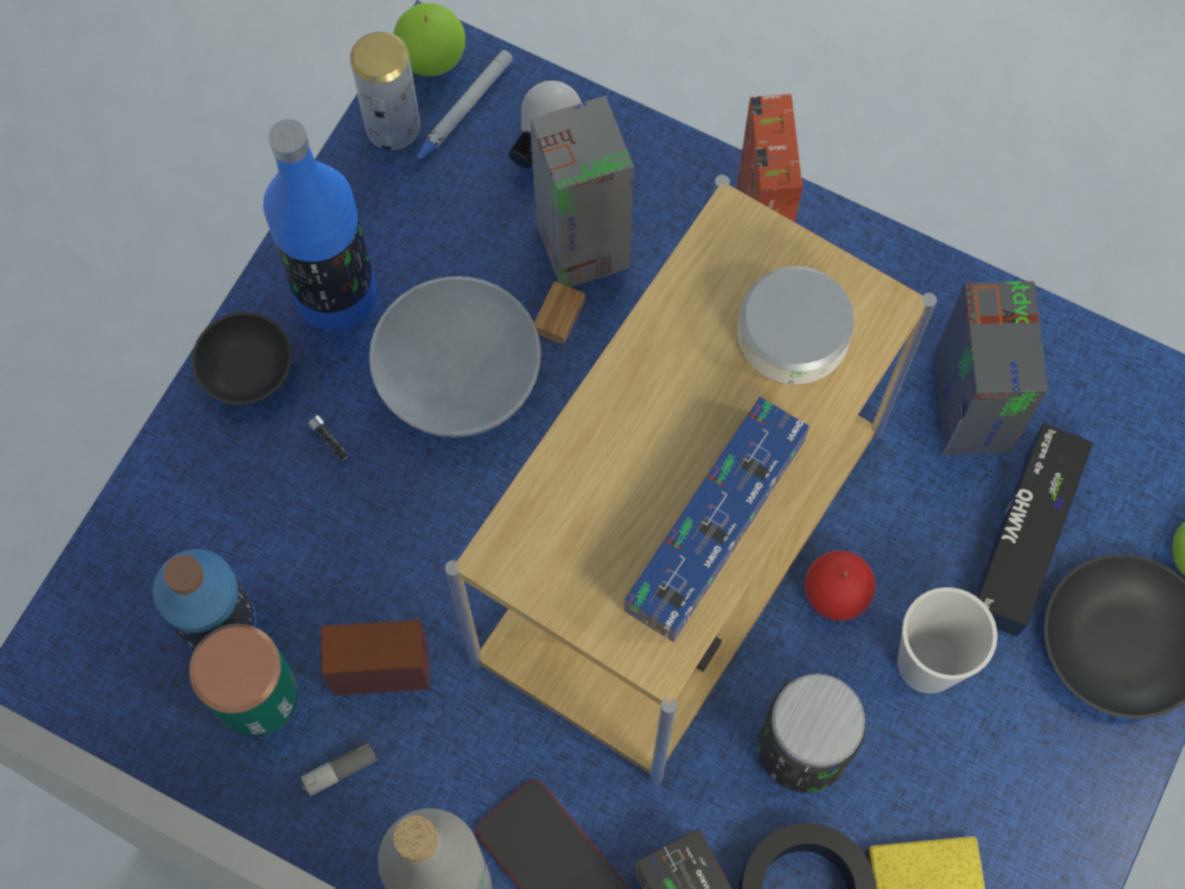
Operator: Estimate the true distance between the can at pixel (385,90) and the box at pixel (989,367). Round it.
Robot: Approx. 2 ft.
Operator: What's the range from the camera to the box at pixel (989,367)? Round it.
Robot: Approx. 5 ft.
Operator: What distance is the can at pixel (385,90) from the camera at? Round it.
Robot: Approx. 6 ft.
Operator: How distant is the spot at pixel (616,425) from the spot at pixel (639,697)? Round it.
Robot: Approx. 1 ft.
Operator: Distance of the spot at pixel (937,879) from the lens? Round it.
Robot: Approx. 5 ft.
